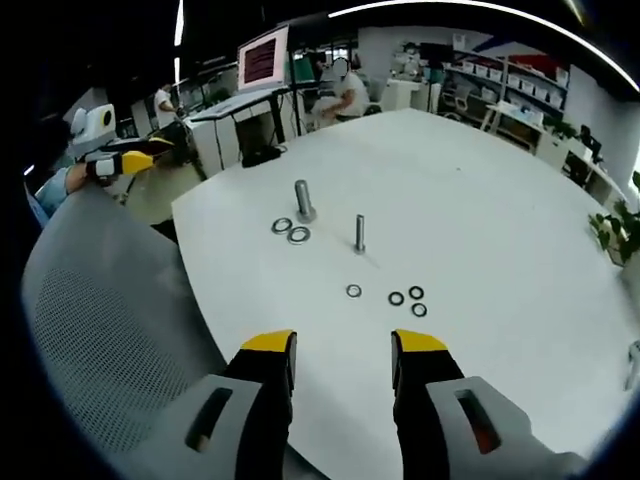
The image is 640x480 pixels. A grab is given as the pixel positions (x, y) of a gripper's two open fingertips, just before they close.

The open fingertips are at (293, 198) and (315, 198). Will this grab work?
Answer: Yes

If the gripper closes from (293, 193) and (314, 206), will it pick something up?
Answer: Yes

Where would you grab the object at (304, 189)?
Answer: [[287, 201], [320, 198]]

